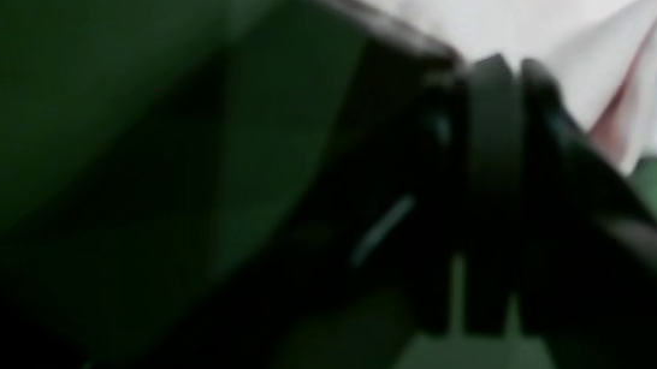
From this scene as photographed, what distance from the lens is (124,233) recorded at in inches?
8.96

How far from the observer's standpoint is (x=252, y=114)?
236 millimetres

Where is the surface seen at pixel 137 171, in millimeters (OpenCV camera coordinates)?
(-59, -5, 230)

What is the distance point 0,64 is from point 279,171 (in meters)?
0.091

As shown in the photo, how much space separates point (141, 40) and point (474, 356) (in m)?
0.160

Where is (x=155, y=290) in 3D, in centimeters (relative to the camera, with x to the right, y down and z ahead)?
(-5.2, 3.3, 22.7)

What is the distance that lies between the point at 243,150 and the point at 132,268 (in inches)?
1.97

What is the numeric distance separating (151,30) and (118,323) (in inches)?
3.75

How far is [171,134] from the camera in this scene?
0.762 feet

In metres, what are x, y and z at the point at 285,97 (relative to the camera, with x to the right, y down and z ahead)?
(-0.014, -0.031, 0.238)

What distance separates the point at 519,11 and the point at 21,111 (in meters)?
0.176

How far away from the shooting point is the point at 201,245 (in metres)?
0.230

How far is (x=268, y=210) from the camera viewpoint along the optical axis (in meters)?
0.234

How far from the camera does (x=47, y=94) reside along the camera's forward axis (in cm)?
22.9

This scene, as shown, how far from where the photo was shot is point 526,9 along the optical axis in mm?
250

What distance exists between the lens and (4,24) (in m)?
0.229

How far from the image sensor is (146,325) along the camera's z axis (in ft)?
0.741

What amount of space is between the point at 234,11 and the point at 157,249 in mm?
84
